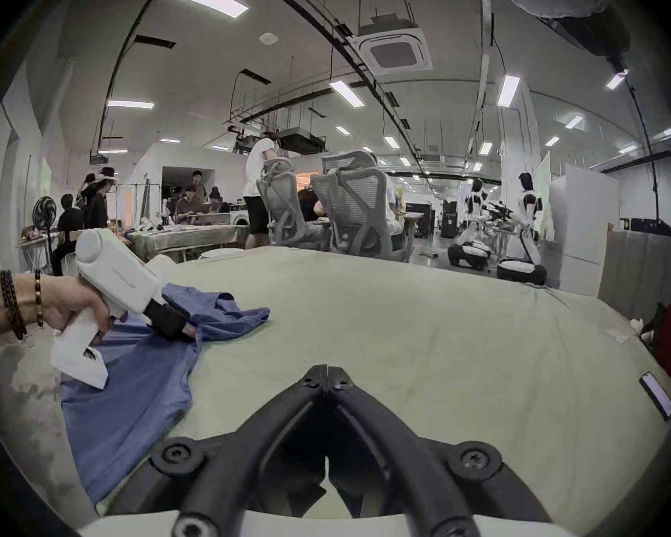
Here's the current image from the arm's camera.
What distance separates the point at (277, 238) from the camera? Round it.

I'd say 67 inches.

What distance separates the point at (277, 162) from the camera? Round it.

I'd say 60 inches.

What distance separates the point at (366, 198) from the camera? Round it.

I'd say 43 inches.

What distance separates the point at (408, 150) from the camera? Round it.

I'd say 258 inches.

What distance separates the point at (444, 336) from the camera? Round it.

I'd say 14 inches.

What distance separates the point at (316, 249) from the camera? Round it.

I'd say 71 inches.

